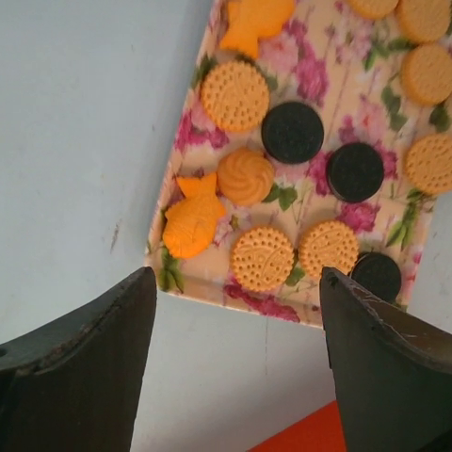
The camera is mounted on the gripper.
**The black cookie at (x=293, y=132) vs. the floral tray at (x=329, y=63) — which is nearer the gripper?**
The black cookie.

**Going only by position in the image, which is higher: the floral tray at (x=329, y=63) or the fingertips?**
The floral tray at (x=329, y=63).

